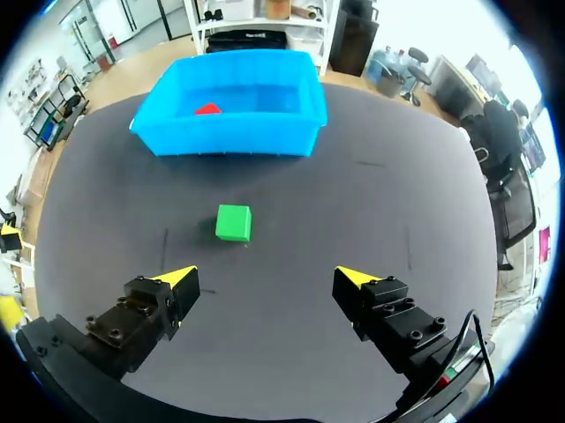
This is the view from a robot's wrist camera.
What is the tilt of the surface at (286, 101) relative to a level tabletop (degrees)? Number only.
1

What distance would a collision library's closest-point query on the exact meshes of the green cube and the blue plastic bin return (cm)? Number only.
7

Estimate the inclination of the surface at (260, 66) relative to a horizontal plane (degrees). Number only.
87

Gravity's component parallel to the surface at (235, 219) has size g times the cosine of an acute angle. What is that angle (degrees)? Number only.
86

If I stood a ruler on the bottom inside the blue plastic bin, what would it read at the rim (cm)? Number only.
7

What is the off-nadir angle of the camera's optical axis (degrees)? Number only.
18

